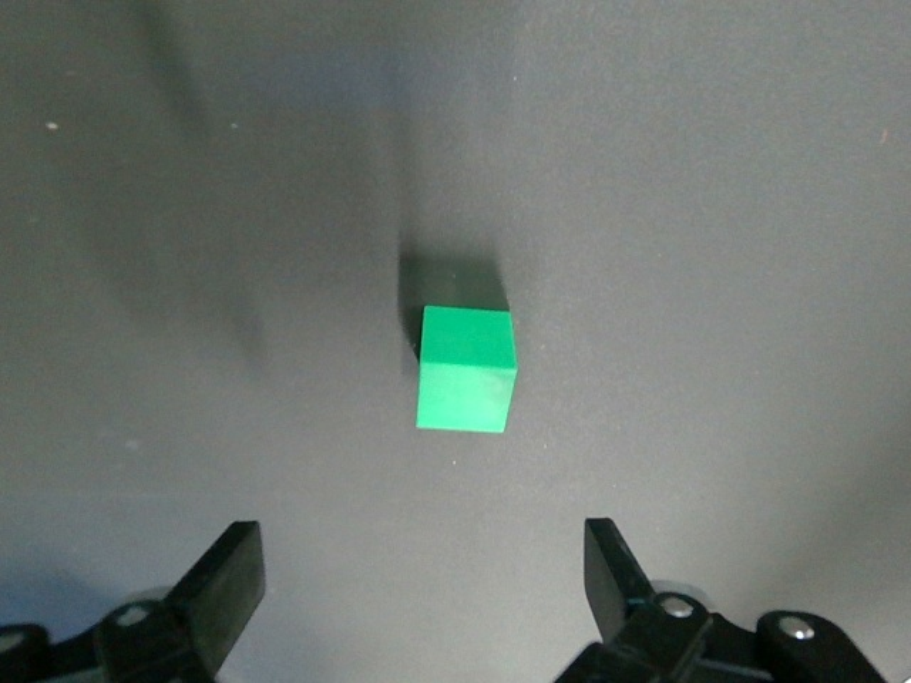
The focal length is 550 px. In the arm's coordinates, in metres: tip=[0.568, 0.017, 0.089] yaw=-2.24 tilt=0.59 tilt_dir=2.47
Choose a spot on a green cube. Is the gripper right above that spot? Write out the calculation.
Green cube: pixel (470, 366)
Where the gripper would land: (430, 411)
Offset right in the image ≈ 0.015 m
Offset up in the image ≈ 0.022 m
Image right, in the arm's axes = (cos(yaw), sin(yaw)) = (cos(-2.24), sin(-2.24)) = (-0.620, -0.784)
Image up, in the arm's axes = (-sin(yaw), cos(yaw)) = (0.784, -0.620)
Move = offset right × image right + offset up × image up = 0.015 × (-0.620, -0.784) + 0.022 × (0.784, -0.620) = (0.008, -0.025) m
Goal = tip + move = (0.568, 0.017) + (0.008, -0.025) = (0.576, -0.008) m
Length of the move = √(0.008² + (-0.025)²) = 0.026 m
Lined up (within 0.02 m)? 0.026 ≥ 0.02, so no
